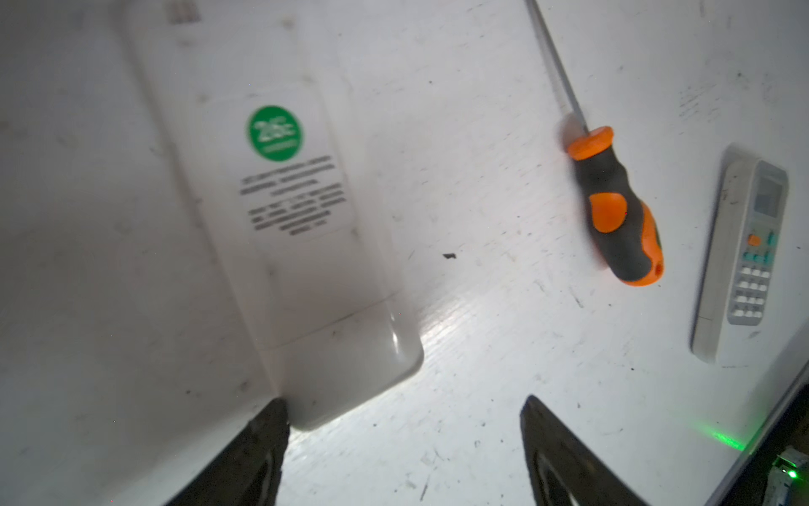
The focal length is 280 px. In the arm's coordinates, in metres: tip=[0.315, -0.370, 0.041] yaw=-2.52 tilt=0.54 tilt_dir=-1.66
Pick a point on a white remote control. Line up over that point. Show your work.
White remote control: pixel (729, 275)
Spot straight below the gripper: (386, 388)
Gap right in the picture ≈ 0.236 m
Gap up in the picture ≈ 0.026 m
Picture right, in the arm's axes = (cos(yaw), sin(yaw)) = (cos(-2.52), sin(-2.52)) = (-0.813, -0.582)
Picture up, in the arm's axes = (-sin(yaw), cos(yaw)) = (0.582, -0.813)
Move = gap right · picture right + gap up · picture up = 0.236 · (-0.813, -0.582) + 0.026 · (0.582, -0.813) = (-0.177, -0.158) m
Goal = tip + move = (0.315, -0.370) + (-0.177, -0.158) = (0.138, -0.528) m
Distance to move = √((-0.177)² + (-0.158)²) = 0.237 m
Lined up to begin with (within 0.02 m)? 0.237 ≥ 0.02, so no
